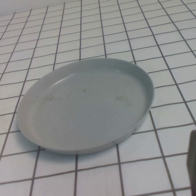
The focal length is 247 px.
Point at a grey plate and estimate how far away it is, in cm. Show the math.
Location: (86, 106)
Edge pixels: (17, 121), (153, 92)
Apparent size = sqrt((153 - 17)^2 + (121 - 92)^2) = 139 px
Real size ≈ 19.3 cm
Depth = focal length * real size / apparent size = 247 * 19.3 / 139 = 34.3 cm
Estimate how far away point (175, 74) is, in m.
0.40
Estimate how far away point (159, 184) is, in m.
0.26
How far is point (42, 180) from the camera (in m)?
0.29
